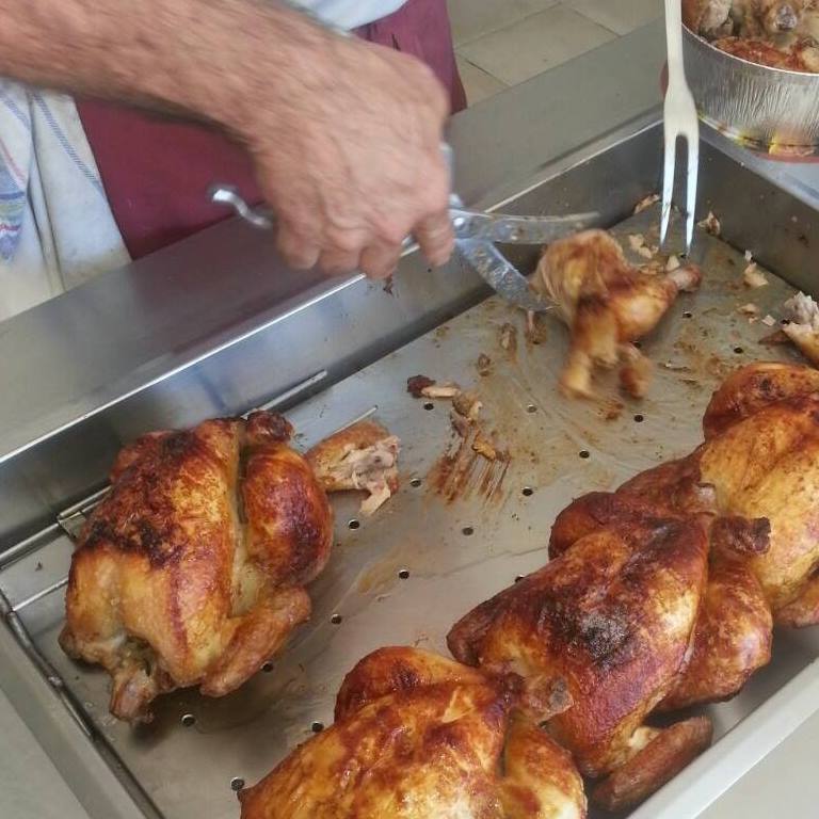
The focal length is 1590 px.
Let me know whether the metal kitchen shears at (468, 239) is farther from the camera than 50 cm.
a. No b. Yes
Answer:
b
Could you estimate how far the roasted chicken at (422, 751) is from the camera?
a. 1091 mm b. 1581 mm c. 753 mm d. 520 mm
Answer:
c
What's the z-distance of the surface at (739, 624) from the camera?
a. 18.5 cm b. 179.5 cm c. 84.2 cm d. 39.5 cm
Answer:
c
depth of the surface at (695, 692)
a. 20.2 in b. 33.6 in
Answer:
b
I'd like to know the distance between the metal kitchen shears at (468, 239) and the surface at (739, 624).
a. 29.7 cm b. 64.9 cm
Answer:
a
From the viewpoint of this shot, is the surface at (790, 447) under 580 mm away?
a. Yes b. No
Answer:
b
